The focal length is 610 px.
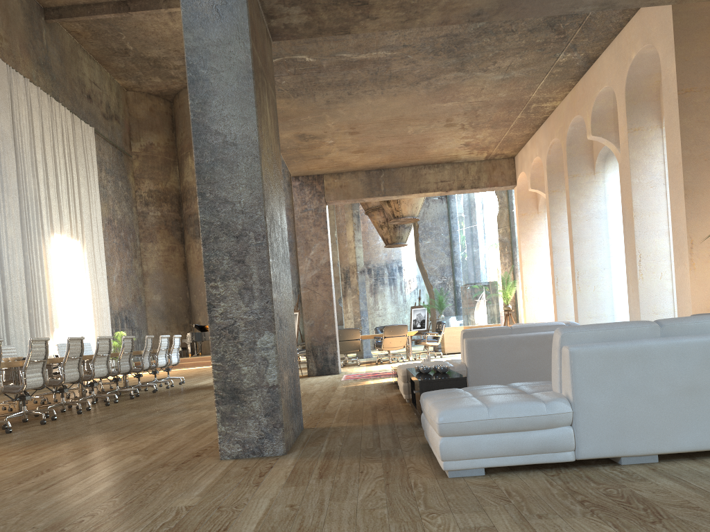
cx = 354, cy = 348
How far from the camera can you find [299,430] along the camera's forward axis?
4862 mm

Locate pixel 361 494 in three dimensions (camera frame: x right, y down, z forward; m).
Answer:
(0.03, 0.70, 2.92)

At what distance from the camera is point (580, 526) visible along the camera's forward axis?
2.24 m

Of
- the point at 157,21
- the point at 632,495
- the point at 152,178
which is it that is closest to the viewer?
the point at 632,495

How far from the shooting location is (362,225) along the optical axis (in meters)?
25.0

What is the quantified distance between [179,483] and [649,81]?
6480 mm

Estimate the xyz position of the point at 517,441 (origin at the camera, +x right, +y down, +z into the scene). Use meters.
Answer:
(0.82, 0.47, 3.06)

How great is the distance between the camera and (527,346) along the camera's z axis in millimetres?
6324

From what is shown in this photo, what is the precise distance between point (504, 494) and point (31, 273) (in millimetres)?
17014

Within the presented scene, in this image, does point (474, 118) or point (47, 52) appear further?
point (47, 52)

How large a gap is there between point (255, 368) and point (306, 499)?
1.36 metres

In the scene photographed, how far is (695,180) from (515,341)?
7.27ft

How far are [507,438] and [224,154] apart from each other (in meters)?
2.56

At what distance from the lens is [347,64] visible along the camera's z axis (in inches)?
274

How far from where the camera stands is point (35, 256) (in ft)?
55.6

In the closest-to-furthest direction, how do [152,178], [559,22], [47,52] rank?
[559,22]
[47,52]
[152,178]

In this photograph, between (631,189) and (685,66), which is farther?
(631,189)

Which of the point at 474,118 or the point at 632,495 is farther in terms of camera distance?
the point at 474,118

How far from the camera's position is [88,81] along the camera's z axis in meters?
21.7

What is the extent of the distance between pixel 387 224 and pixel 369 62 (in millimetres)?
13581

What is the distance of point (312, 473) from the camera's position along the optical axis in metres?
3.46

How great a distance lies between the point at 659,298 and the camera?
679 cm

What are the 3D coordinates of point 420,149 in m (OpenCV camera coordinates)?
(1.14, -3.45, 10.57)
